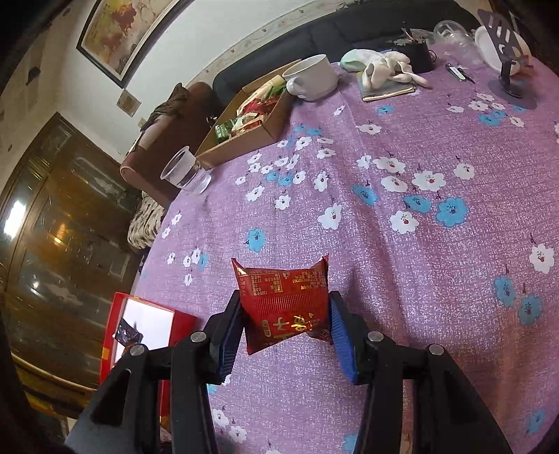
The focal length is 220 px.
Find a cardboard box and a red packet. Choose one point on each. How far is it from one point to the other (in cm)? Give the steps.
Cardboard box: pixel (212, 153), depth ~ 35.1 cm
Red packet: pixel (284, 303), depth ~ 10.2 cm
Gap across the image ~ 22.8 cm
Depth gap = 35.1 - 10.2 = 24.9 cm
Total distance = sqrt(gap across the image**2 + depth gap**2) = sqrt(22.8**2 + 24.9**2) = 33.8 cm
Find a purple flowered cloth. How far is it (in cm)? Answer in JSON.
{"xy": [428, 196], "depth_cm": 13.6}
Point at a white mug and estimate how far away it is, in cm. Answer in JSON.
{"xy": [311, 79], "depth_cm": 26.6}
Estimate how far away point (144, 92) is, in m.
1.40
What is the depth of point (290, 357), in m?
0.14
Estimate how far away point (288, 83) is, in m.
0.27
